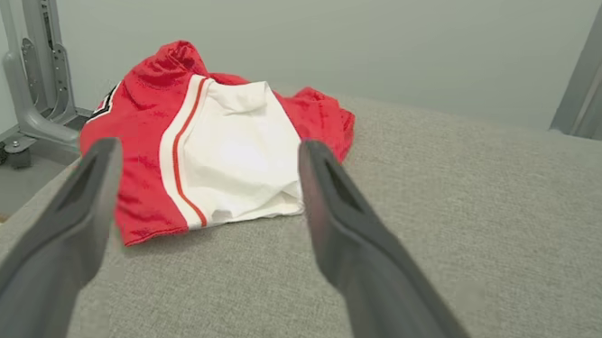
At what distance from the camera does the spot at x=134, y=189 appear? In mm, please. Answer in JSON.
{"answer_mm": 290}
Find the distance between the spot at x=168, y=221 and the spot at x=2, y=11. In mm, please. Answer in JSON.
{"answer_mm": 776}
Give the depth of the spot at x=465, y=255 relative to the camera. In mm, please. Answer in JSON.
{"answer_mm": 316}
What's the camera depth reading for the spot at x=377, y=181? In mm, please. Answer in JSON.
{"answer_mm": 370}
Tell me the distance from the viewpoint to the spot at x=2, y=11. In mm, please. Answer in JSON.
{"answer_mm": 752}
